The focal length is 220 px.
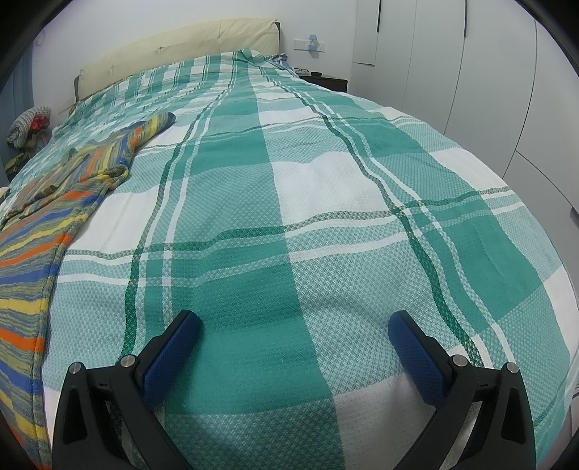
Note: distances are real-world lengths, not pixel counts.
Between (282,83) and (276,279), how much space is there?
704 mm

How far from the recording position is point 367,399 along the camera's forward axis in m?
0.065

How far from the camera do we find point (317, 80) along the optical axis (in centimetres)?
112.8

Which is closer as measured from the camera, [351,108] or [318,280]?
[318,280]

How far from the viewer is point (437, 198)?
0.420ft

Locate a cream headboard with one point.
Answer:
(173, 47)

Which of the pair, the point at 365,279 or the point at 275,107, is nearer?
the point at 365,279

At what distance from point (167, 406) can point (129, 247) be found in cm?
9.2

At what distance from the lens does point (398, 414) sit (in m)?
0.060

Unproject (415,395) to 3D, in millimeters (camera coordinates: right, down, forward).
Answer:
(48, 58, 64)

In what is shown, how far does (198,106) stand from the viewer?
34.4 centimetres

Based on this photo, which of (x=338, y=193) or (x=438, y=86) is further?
(x=438, y=86)

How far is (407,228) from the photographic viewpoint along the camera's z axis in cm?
11.2

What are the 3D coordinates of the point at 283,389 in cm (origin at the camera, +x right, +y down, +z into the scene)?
(-0.3, 5.1, 6.9)

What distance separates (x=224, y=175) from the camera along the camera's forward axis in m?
0.150

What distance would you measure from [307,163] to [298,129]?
0.071 metres

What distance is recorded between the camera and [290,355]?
0.077 m

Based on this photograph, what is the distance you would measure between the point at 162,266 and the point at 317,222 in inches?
3.32
